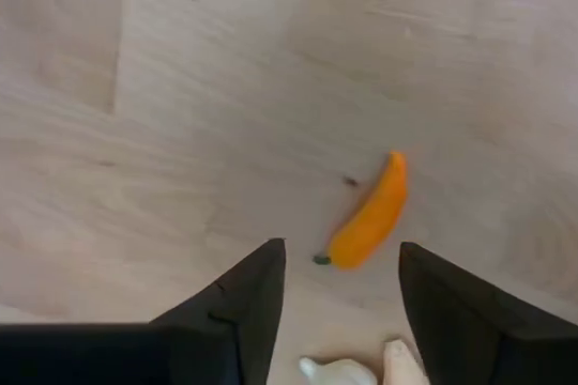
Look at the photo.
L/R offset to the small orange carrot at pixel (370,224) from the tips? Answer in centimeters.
Right by 1.1 cm

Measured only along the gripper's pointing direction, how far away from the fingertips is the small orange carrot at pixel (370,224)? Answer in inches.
~0.9 in

